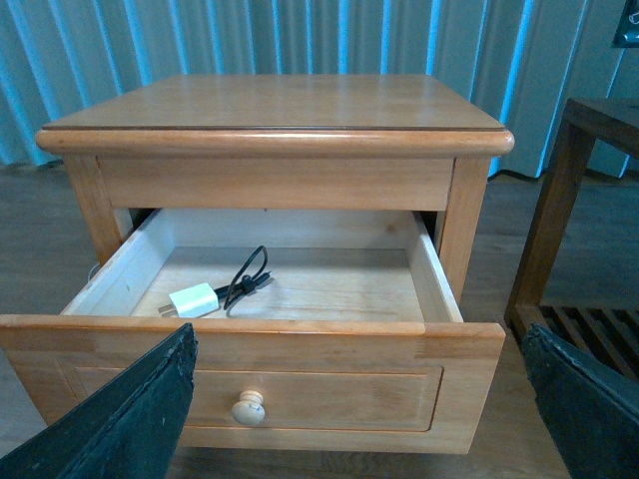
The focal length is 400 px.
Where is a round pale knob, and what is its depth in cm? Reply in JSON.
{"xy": [248, 407], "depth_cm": 29.8}
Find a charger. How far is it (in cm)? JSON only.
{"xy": [194, 299], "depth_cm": 44.3}
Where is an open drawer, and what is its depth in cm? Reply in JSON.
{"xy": [330, 374], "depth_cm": 30.0}
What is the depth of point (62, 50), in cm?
146.7
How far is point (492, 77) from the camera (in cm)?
143.3
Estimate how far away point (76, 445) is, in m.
0.063
